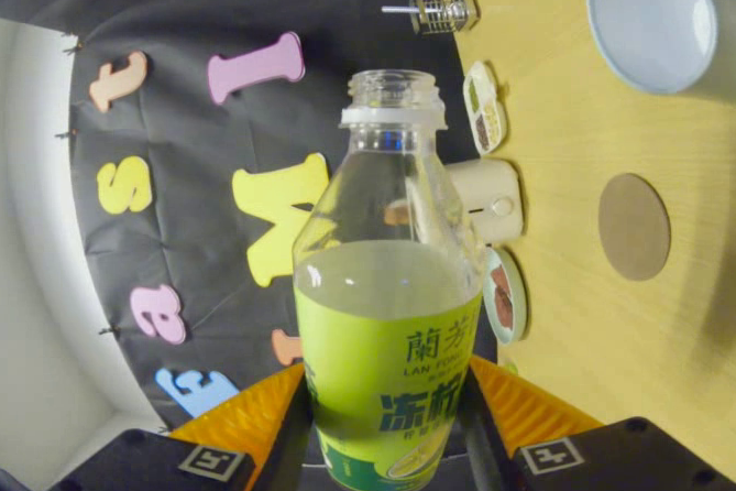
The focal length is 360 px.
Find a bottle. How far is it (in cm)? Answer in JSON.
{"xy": [384, 242], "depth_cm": 9.2}
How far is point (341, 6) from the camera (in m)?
0.772
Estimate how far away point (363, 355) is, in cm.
8.9
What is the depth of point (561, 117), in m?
0.420
